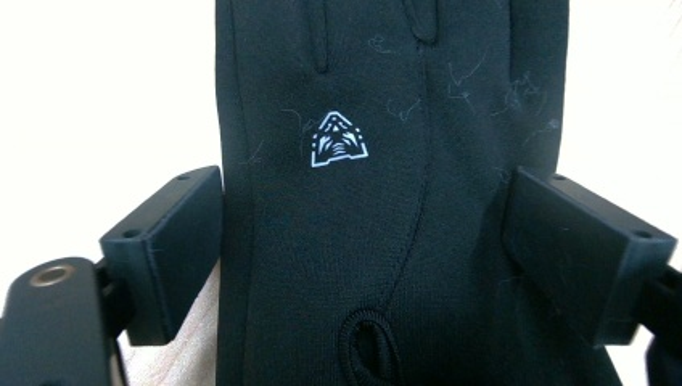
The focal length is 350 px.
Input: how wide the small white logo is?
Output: 1.4 cm
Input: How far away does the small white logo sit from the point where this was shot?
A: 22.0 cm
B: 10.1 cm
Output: B
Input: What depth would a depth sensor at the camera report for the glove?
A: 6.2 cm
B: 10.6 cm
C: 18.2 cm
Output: B
